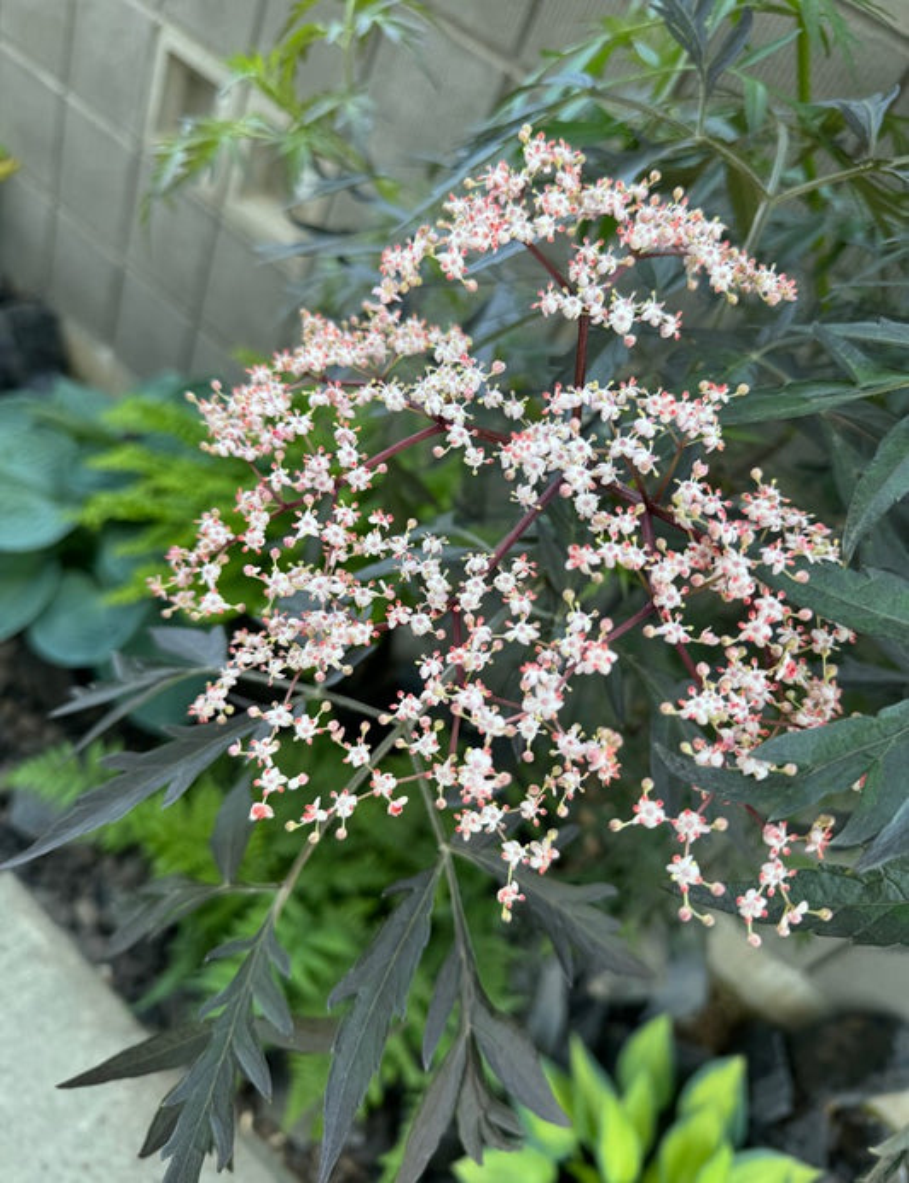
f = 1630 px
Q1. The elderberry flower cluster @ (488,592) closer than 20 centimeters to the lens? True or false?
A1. false

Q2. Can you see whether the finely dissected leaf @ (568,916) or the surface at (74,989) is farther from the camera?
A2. the surface at (74,989)

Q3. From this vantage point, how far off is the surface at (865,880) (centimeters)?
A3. 42.5 centimeters

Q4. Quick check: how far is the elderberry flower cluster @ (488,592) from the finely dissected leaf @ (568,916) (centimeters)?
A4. 10.3 centimeters

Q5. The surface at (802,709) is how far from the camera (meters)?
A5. 0.433 meters

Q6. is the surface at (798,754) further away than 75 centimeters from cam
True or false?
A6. false

